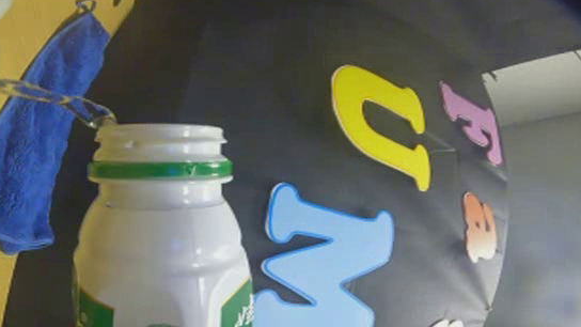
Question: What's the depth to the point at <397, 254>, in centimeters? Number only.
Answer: 68.4

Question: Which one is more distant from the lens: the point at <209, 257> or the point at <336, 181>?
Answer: point at <336, 181>

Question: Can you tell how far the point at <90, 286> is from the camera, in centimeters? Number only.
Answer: 7.3

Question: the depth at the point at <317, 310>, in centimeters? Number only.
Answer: 58.9

